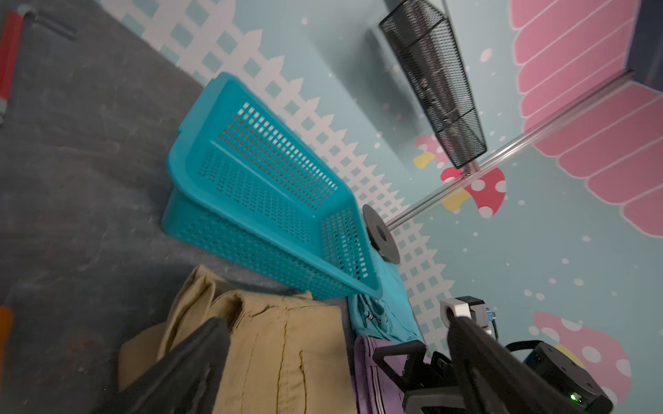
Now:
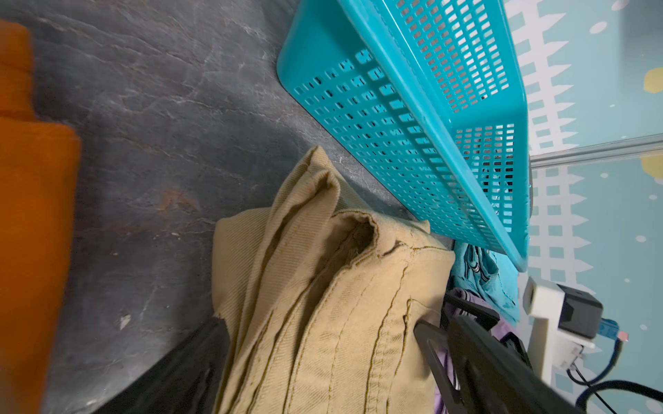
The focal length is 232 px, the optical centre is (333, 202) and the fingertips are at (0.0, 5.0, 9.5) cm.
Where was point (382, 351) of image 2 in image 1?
[285, 400]
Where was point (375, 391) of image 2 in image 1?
out of view
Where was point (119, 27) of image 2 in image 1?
[33, 234]
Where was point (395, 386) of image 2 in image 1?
out of view
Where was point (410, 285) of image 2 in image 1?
[297, 338]
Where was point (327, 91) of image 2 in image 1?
[200, 230]
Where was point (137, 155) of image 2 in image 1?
[46, 317]
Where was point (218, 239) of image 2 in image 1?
[122, 359]
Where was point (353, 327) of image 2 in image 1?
[253, 387]
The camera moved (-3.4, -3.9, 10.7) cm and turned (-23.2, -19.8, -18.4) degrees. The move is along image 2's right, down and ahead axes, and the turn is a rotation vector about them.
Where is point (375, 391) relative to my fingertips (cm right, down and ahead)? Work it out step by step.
Match in image 1: out of view, so can't triangulate
Depth by eye ≈ 19.5 cm
Right of the camera ≈ 3.6 cm
Down from the camera ≈ 14.9 cm
Offset = (right, down, depth) − fingertips = (3.6, 14.9, 19.5) − (0.0, 5.0, 9.5) = (3.6, 9.9, 10.0) cm
If I closed now, would that point be between the fingertips? no
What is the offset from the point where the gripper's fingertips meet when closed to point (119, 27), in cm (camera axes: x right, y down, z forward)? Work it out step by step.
Match in image 1: (33, 234)
Lens distortion: small
With the camera's turn undone = (33, 234) rotated by (23.2, 19.8, 18.4) degrees = (186, 76)
Disparity in x = 186 − 119 = 67 px
Pixels from centre = 186 − 333 = -147 px
Depth = (focal length × move right − pixels from centre × move ahead) / disparity = (232 × (-3.4) − (-147) × 10.7) / 67 = (-788.8 − (-1572.9)) / 67 = 784.1 / 67 = 11.7 cm
Right of the camera ≈ -10.8 cm
Down from the camera ≈ -8.3 cm
Offset = (right, down, depth) − fingertips = (-10.8, -8.3, 11.7) − (0.0, 5.0, 9.5) = (-10.8, -13.3, 2.2) cm
If I closed now, would that point be between the fingertips? no
